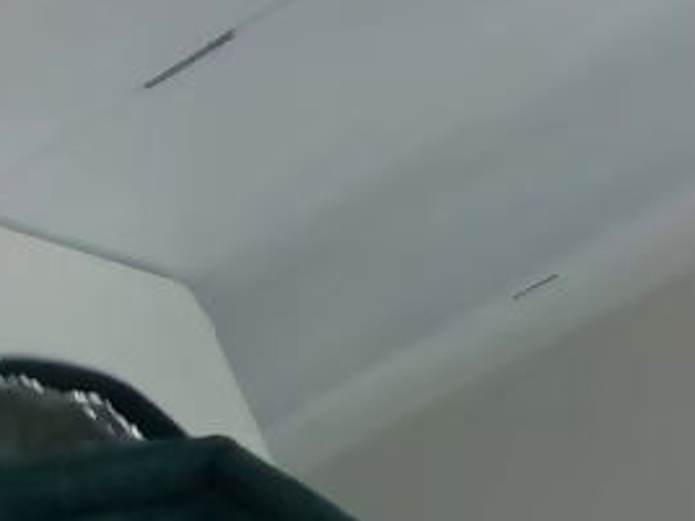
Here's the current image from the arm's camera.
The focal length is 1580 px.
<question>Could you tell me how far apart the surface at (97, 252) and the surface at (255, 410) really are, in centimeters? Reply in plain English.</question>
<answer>roughly 47.2 cm</answer>
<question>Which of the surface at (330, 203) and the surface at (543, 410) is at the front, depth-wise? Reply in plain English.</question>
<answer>Pretty sure it's the surface at (330, 203).</answer>
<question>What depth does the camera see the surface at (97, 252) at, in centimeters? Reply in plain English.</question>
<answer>79.6 cm or so.</answer>
